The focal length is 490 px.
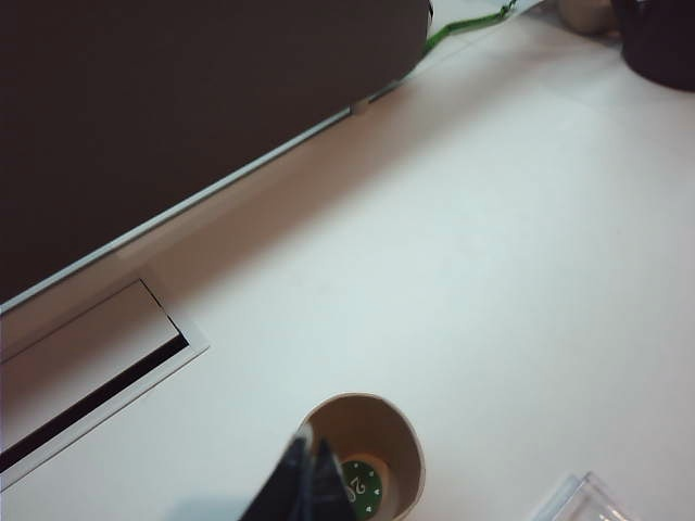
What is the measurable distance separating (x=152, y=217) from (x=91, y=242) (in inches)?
2.26

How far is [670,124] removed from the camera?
1.852 feet

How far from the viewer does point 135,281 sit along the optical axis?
462mm

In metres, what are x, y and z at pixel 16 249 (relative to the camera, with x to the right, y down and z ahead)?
(-0.275, -0.010, 0.400)

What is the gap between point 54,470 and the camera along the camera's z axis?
1.200 feet

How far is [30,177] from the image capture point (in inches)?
14.57

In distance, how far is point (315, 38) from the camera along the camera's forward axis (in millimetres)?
468

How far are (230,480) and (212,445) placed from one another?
0.099 feet

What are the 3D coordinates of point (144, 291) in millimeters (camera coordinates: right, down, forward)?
(-195, 27, 455)

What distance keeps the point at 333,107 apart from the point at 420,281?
0.748ft

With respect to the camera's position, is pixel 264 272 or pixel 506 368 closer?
pixel 506 368

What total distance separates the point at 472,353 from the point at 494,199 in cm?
17.7

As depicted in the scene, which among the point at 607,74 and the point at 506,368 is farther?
the point at 607,74

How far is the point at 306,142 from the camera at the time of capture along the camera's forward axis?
56.7 centimetres

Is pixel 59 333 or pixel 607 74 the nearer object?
pixel 59 333

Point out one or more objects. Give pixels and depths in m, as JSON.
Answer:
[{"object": "green chip", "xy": [363, 484], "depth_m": 0.346}]

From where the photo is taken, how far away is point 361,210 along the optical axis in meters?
0.505

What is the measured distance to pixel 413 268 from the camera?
1.509ft
